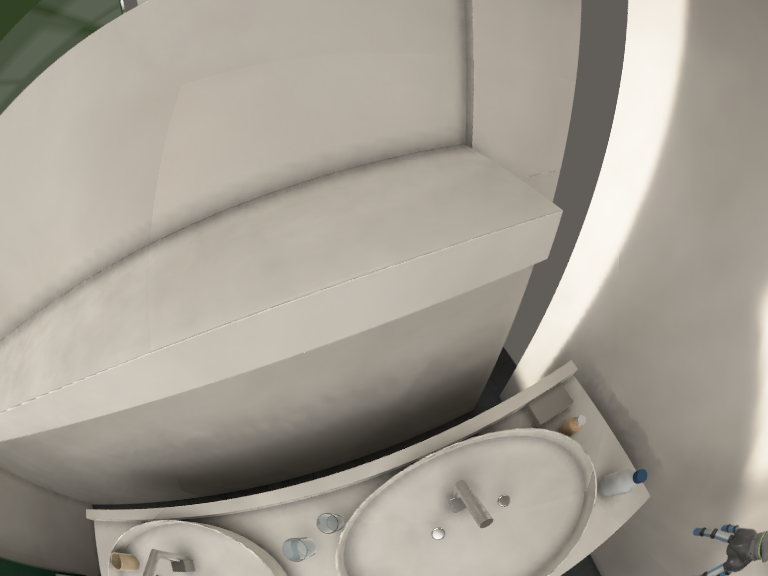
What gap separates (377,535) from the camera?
590mm

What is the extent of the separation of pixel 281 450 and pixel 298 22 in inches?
50.37

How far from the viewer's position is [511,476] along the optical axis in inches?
25.75

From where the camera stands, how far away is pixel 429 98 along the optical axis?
14.68 inches

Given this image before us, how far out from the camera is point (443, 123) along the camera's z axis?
1.342ft

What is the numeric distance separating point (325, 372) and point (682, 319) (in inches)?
35.71

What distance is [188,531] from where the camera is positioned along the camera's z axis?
56.2cm

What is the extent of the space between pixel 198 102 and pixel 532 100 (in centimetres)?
50.6

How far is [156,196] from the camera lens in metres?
0.317

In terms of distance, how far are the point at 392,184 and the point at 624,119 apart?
598 mm

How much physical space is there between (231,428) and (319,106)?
2.928 feet

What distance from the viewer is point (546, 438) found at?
2.273ft

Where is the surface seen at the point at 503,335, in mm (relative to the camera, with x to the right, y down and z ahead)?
(421, 167, 990)

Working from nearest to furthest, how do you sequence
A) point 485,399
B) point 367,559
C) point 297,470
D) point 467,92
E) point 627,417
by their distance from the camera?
1. point 467,92
2. point 367,559
3. point 627,417
4. point 297,470
5. point 485,399

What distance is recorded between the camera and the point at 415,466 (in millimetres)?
684

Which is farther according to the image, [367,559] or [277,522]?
[277,522]

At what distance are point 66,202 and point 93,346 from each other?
0.730 feet

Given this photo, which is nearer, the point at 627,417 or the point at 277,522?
the point at 277,522

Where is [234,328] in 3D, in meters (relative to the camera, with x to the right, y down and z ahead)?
(-0.135, 0.036, 0.245)

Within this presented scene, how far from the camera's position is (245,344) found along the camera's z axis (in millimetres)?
264

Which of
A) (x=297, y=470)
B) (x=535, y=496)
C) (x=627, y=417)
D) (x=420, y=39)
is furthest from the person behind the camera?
(x=297, y=470)

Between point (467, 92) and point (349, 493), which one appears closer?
point (467, 92)

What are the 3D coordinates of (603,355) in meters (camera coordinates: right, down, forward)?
(0.700, 0.215, 0.762)
